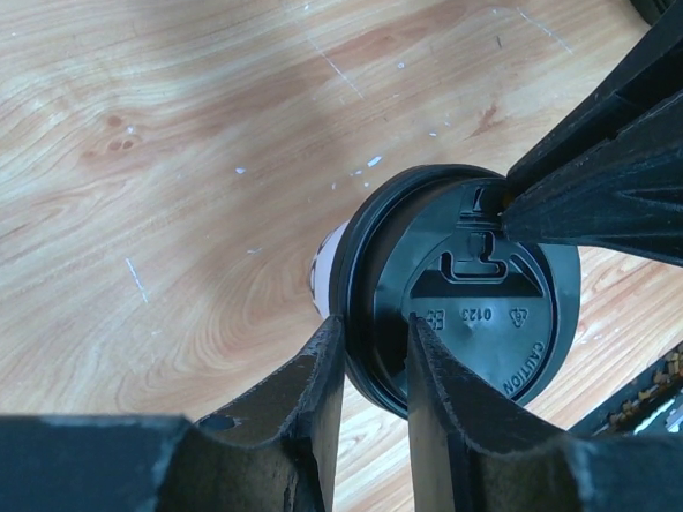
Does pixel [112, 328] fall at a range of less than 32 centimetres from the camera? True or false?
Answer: True
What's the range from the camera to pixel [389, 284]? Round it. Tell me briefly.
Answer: From the viewpoint of this photo, pixel [389, 284] is 14 centimetres away.
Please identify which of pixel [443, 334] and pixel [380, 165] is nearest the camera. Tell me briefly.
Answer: Between pixel [443, 334] and pixel [380, 165], the lens is nearest to pixel [443, 334].
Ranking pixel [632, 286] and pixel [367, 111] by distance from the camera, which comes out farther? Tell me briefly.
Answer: Between pixel [632, 286] and pixel [367, 111], the more distant from the lens is pixel [632, 286].
